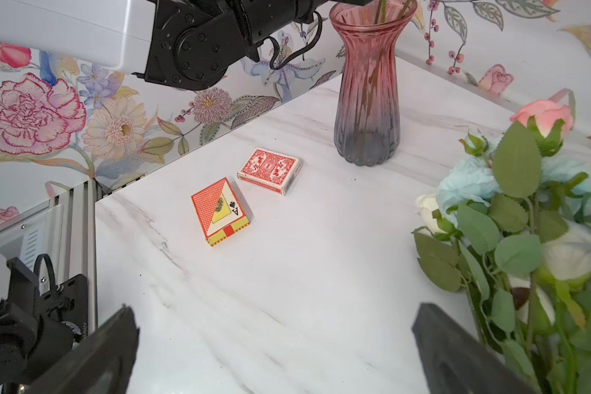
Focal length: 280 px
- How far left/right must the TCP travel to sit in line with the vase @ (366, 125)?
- Approximately 12.9 cm right.
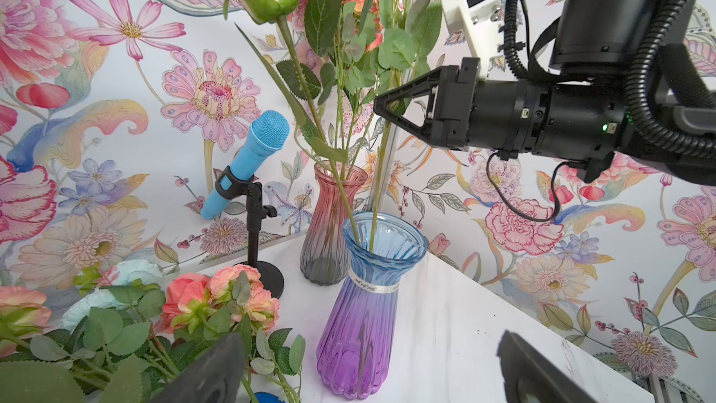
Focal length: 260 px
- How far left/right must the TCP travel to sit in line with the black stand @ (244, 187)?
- Approximately 19.7 cm left.
